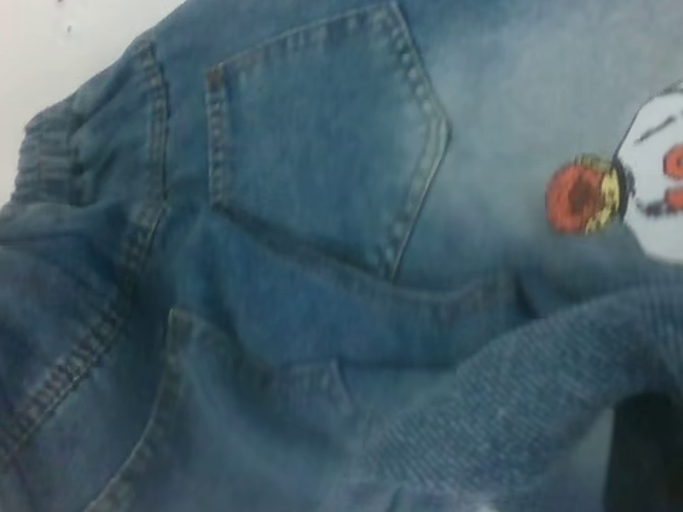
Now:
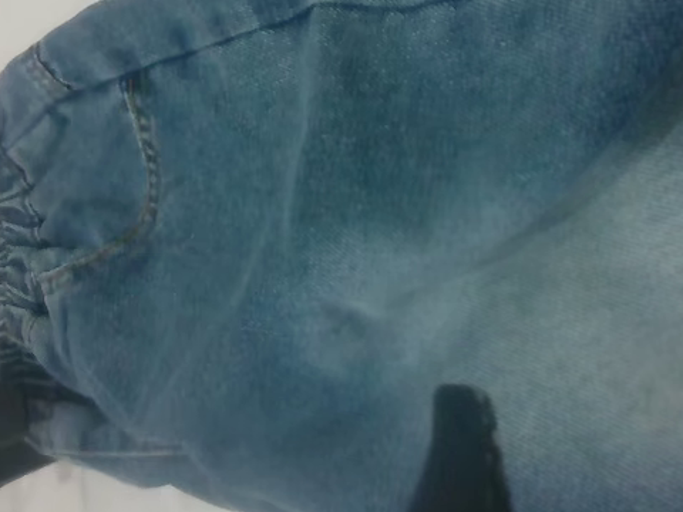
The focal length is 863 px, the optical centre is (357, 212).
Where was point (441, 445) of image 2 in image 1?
on the gripper
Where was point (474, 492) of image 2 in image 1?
on the gripper
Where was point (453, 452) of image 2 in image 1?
on the gripper
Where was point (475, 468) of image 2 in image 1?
on the gripper
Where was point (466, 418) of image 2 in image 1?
on the gripper
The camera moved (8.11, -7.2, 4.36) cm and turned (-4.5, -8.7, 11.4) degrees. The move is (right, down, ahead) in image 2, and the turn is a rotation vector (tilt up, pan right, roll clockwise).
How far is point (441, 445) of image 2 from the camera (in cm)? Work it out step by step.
Match in image 1: it moves with the camera, so can't triangulate
Depth ≈ 10.4 cm
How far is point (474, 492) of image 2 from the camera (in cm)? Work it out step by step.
Match in image 1: it moves with the camera, so can't triangulate
Depth ≈ 9.3 cm
